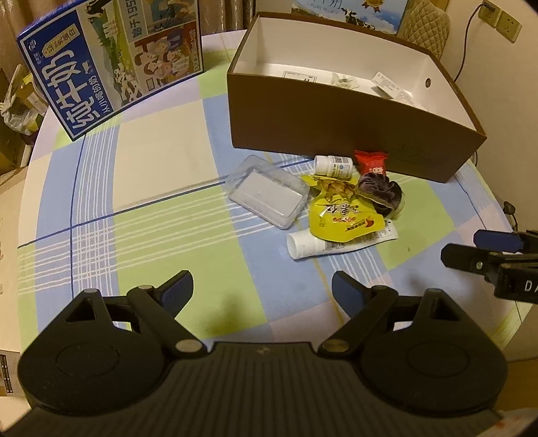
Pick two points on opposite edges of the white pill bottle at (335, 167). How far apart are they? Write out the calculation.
Actual size ≈ 5.1 cm
Opposite edges: (313, 165), (353, 169)
Size in pixels = √((353 − 313)² + (169 − 165)²) = 40 px
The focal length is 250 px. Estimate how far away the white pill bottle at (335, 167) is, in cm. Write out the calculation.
Depth = focal length × actual size ÷ size in pixels = 250 × 5.1 ÷ 40 = 31.9 cm
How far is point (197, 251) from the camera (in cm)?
26.6
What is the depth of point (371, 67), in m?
0.403
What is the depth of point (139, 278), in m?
0.246
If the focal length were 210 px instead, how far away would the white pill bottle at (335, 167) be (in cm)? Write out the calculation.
Depth = focal length × actual size ÷ size in pixels = 210 × 5.1 ÷ 40 = 26.8 cm
